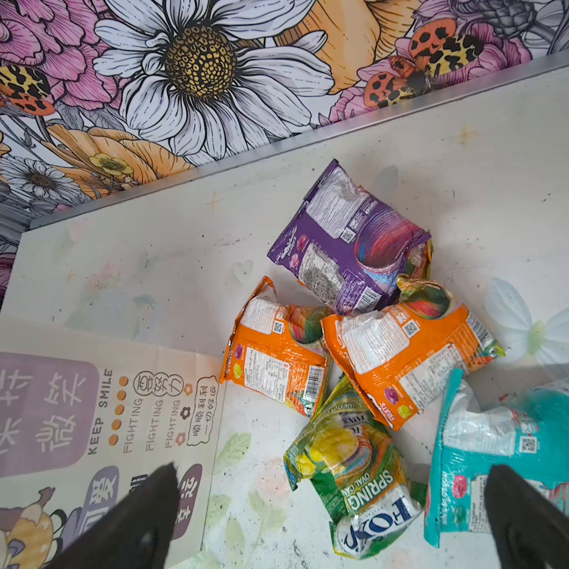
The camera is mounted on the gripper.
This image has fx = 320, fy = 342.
Is the purple packet at (345, 243) offset to the left relative to the end effector? (Y/N) Answer: N.
If the purple packet at (345, 243) were picked up and set down at the teal packet at (535, 433), which way would it have moved across the image: left or right? Answer: Right.
Looking at this image, is the gripper to the left of the orange packet at (399, 348)? (Y/N) Answer: Y.
